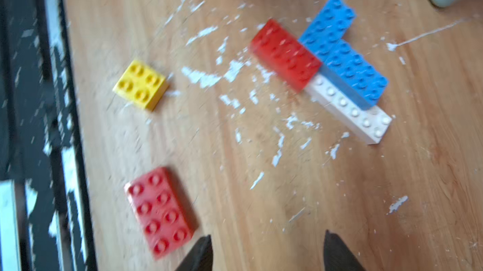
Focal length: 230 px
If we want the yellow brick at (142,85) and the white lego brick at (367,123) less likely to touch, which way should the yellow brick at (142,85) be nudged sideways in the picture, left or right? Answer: left
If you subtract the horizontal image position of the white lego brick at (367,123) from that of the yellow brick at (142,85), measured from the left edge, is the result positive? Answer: no
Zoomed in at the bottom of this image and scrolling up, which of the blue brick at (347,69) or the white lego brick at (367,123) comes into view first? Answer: the white lego brick
